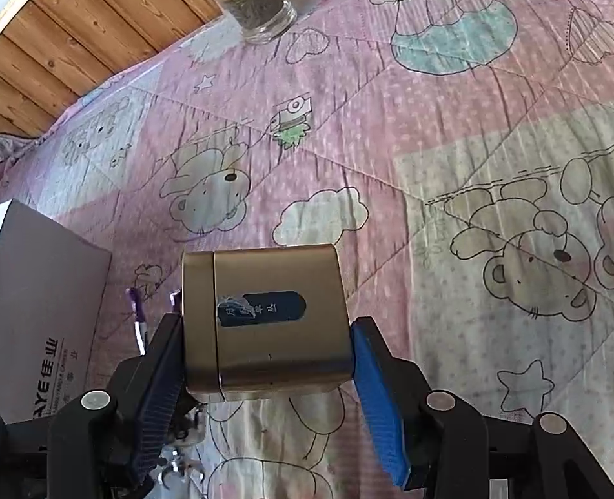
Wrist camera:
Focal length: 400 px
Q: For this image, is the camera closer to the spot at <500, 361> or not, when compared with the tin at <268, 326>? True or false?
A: false
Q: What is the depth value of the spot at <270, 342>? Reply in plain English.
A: Judging by eye, the spot at <270, 342> is 117mm from the camera.
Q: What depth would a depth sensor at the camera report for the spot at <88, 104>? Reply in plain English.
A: The camera is separated from the spot at <88, 104> by 574mm.
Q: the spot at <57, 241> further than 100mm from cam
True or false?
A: true
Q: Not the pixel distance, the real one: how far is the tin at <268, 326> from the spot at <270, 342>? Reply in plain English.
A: The distance from the tin at <268, 326> to the spot at <270, 342> is 5mm.
